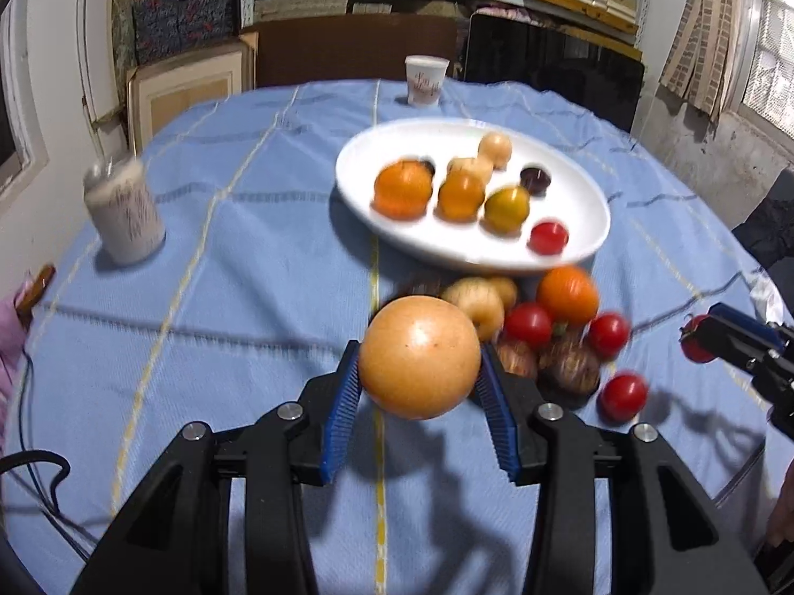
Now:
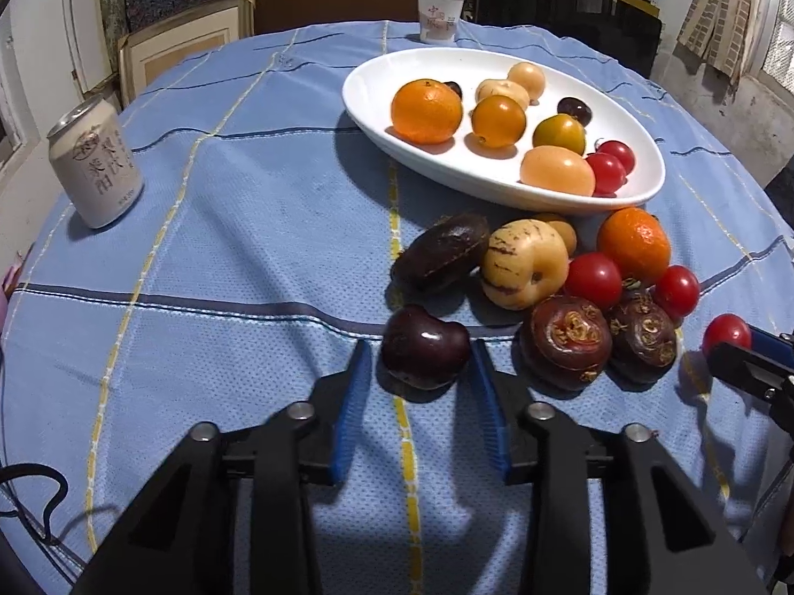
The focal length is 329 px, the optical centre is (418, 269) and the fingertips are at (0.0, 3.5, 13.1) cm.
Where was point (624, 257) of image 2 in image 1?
[554, 308]
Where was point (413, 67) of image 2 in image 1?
[396, 140]
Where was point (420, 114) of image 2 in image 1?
[397, 192]
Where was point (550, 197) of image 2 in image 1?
[492, 262]
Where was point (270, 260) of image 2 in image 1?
[278, 305]
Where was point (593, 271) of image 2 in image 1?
[527, 319]
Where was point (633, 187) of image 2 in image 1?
[575, 246]
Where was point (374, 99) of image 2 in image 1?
[362, 173]
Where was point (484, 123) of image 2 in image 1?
[447, 200]
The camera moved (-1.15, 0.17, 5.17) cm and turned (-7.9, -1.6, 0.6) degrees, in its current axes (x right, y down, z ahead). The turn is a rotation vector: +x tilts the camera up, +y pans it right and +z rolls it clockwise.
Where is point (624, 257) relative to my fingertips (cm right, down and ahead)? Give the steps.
Same point in image 1: (554, 308)
Lens distortion: too large to triangulate
Depth ≈ 13.7 cm
Right of the camera ≈ 10.0 cm
Down from the camera ≈ -0.6 cm
Offset = (right, down, depth) - fingertips = (10.0, -0.6, 13.7) - (0.0, 3.5, 13.1) = (10.0, -4.1, 0.6) cm
If I closed now, would that point be between the fingertips? no
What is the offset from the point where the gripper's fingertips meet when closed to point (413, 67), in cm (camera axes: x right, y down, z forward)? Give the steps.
Same point in image 1: (396, 140)
Lens distortion: too large to triangulate
Depth ≈ 26.9 cm
Right of the camera ≈ -0.5 cm
Down from the camera ≈ -19.0 cm
Offset = (right, down, depth) - fingertips = (-0.5, -19.0, 26.9) - (0.0, 3.5, 13.1) = (-0.5, -22.5, 13.8) cm
If I closed now, would that point be between the fingertips? no
